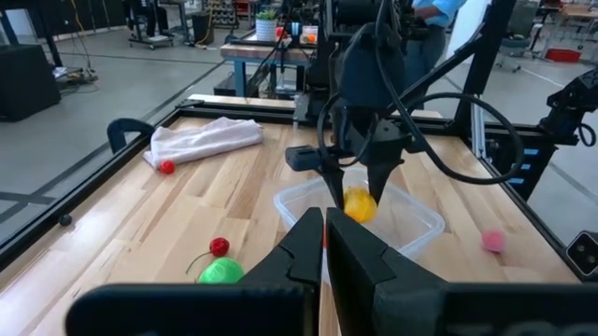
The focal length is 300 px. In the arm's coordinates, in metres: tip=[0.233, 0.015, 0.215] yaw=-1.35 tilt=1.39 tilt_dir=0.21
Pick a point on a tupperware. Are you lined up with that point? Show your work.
Tupperware: pixel (411, 219)
Going straight down, the gripper lands: below the picture
Error right in the picture ≈ 0.174 m
Error up in the picture ≈ 0.291 m
Picture right, in the arm's axes = (cos(yaw), sin(yaw)) = (cos(-1.35), sin(-1.35)) = (0.219, -0.976)
Picture up, in the arm's axes = (-sin(yaw), cos(yaw)) = (0.976, 0.219)
Move = error right · picture right + error up · picture up = 0.174 · (0.219, -0.976) + 0.291 · (0.976, 0.219) = (0.322, -0.106) m
Target = tip + move = (0.233, 0.015) + (0.322, -0.106) = (0.555, -0.091) m
Length of the move = √(0.322² + (-0.106)²) = 0.339 m
Lined up (within 0.02 m)? 0.339 ≥ 0.02, so no
